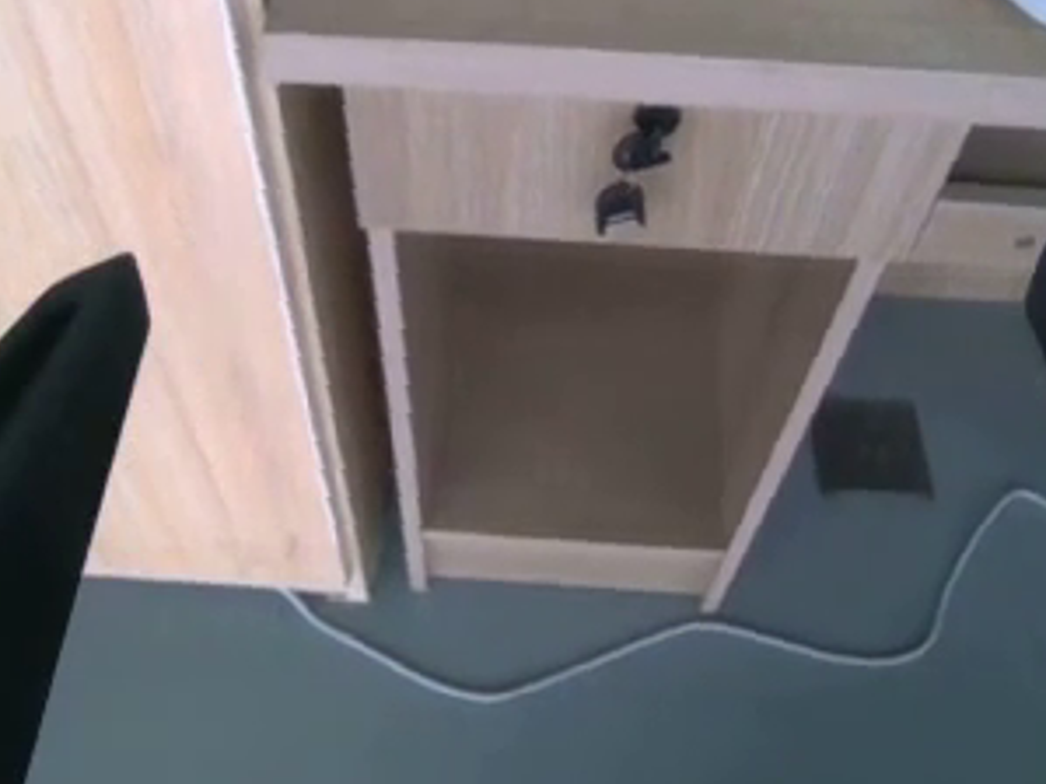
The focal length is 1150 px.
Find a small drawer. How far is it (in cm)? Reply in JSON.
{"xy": [806, 187], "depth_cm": 56.4}
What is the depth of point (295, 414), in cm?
74.5
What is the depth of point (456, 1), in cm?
50.3
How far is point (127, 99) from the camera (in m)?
0.528
